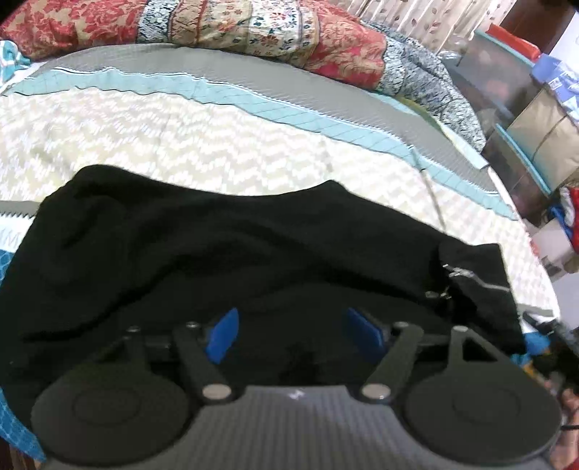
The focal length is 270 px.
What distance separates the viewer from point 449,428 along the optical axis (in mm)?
40

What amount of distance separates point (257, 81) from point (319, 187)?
1.028ft

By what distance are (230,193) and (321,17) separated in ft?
1.918

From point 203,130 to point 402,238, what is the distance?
287 mm

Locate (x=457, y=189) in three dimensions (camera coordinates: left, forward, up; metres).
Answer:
(-0.364, 0.518, 0.133)

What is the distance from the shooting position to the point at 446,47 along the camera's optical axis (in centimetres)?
97.5

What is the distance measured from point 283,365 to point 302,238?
11.2 cm

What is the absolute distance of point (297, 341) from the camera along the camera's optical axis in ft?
0.652

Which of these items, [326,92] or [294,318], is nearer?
[294,318]

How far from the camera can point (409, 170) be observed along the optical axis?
0.444m

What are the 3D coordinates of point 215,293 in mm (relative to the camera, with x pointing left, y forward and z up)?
(59, 191, -34)

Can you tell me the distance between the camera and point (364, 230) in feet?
0.924

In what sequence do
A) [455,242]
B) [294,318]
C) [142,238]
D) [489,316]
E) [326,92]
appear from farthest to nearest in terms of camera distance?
[326,92] → [455,242] → [489,316] → [294,318] → [142,238]

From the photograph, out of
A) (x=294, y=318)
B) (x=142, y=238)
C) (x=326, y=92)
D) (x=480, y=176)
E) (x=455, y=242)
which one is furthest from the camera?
(x=480, y=176)

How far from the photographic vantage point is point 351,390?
56 mm

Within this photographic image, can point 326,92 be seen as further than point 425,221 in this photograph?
Yes

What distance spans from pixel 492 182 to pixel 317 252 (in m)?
0.773

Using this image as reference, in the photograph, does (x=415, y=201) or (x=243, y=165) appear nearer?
(x=243, y=165)

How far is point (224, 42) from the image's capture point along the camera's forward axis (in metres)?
0.468

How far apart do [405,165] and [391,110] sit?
0.285 meters

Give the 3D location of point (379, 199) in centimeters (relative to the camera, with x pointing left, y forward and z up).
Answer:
(-11.9, 36.9, 7.0)

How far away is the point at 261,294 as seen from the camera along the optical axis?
0.208 m

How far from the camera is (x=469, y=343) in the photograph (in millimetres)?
76
